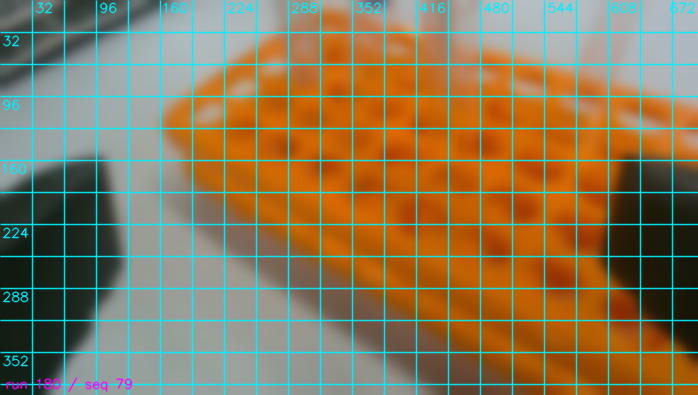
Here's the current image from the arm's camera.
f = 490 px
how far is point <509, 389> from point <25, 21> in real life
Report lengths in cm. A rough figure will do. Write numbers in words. thirty-nine centimetres
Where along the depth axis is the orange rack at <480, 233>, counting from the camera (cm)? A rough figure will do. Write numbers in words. seventeen centimetres
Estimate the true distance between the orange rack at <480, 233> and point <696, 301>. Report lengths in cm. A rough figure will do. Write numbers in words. nine centimetres
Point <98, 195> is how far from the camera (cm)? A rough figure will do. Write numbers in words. eight centimetres
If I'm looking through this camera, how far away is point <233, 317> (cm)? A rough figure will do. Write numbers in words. twenty centimetres
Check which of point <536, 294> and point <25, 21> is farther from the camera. point <25, 21>
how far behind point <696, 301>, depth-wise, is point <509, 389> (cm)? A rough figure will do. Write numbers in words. ten centimetres
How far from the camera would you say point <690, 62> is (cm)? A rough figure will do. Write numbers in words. thirty centimetres
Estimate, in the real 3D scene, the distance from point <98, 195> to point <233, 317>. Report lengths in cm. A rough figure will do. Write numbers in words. fourteen centimetres
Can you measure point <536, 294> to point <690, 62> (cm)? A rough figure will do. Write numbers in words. twenty-three centimetres
